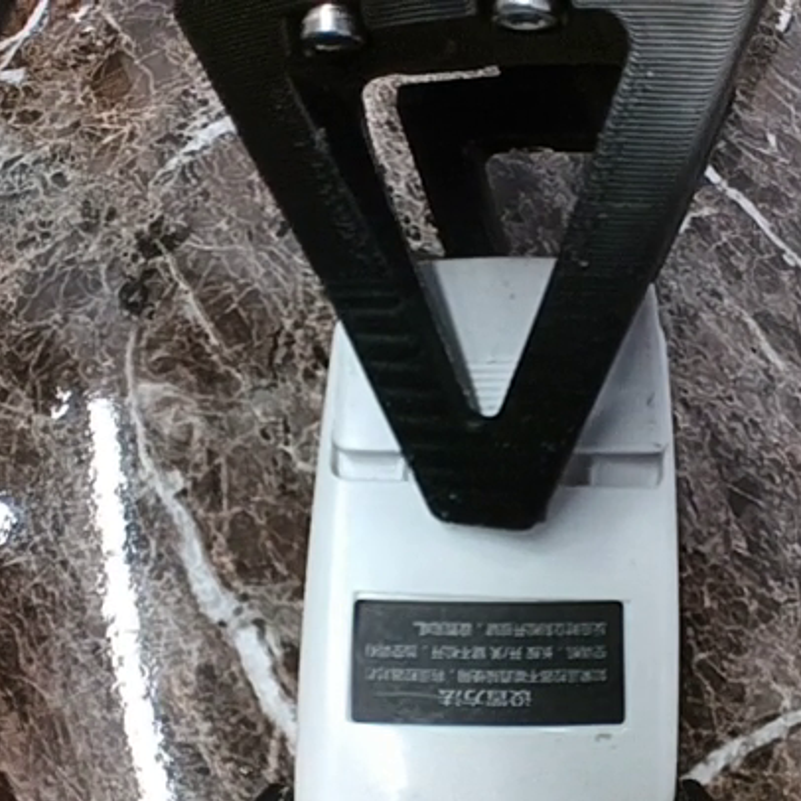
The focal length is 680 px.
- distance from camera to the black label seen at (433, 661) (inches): 3
